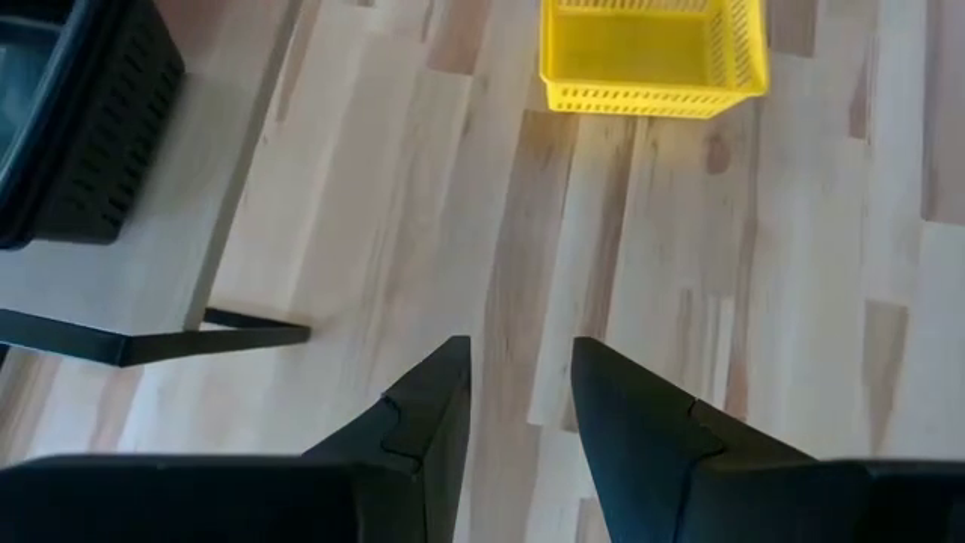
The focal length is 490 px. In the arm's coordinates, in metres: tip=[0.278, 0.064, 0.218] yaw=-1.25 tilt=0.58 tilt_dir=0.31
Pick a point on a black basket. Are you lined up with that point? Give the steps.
Black basket: pixel (71, 187)
Spot straight below the gripper: (502, 381)
Error right in the picture ≈ -0.149 m
Error up in the picture ≈ 0.061 m
Picture right, in the arm's axes = (cos(yaw), sin(yaw)) = (cos(-1.25), sin(-1.25)) = (0.315, -0.949)
Picture up, in the arm's axes = (-sin(yaw), cos(yaw)) = (0.949, 0.315)
Move = error right × picture right + error up × picture up = -0.149 × (0.315, -0.949) + 0.061 × (0.949, 0.315) = (0.011, 0.161) m
Target = tip + move = (0.278, 0.064) + (0.011, 0.161) = (0.289, 0.225) m
Length of the move = √(0.011² + 0.161²) = 0.161 m
Lined up (within 0.02 m)? 0.161 ≥ 0.02, so no
